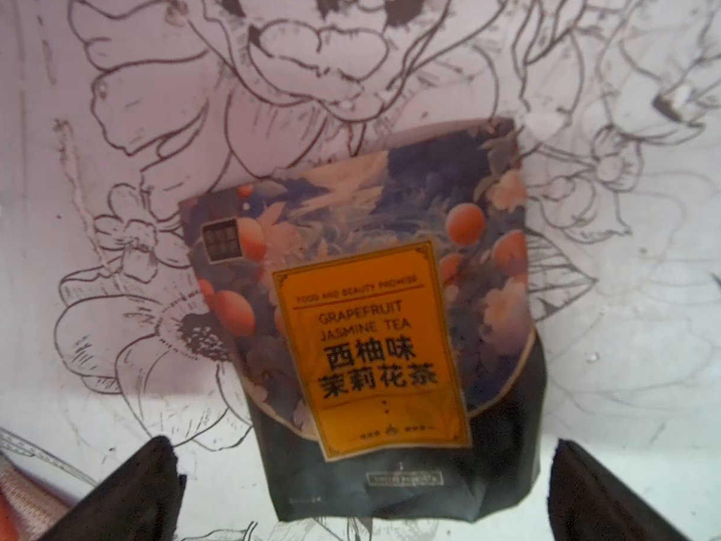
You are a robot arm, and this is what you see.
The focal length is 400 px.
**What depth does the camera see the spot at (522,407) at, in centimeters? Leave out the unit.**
9.8

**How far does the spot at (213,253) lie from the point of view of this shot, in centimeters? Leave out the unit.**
9.5

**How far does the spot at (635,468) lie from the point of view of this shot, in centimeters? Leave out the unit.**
10.8

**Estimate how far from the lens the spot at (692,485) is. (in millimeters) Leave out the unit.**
107

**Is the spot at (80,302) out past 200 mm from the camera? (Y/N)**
N

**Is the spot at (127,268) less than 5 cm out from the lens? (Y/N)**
N

